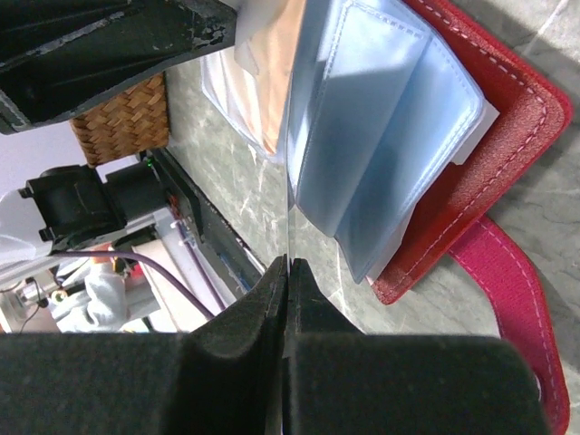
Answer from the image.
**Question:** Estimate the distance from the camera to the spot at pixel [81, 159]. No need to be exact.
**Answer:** about 0.72m

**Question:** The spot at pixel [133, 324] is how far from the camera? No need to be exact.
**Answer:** about 1.48m

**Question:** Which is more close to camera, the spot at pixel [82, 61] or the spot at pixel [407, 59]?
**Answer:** the spot at pixel [407, 59]

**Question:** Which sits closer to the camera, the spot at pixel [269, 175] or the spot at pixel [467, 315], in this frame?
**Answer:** the spot at pixel [467, 315]

